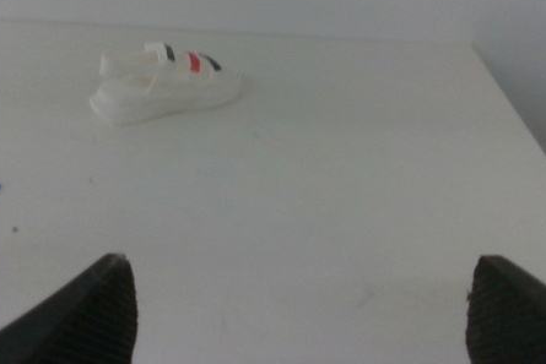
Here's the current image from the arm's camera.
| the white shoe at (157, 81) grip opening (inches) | 2 |
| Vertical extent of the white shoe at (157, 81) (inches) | 2 |
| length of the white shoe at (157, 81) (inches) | 4 |
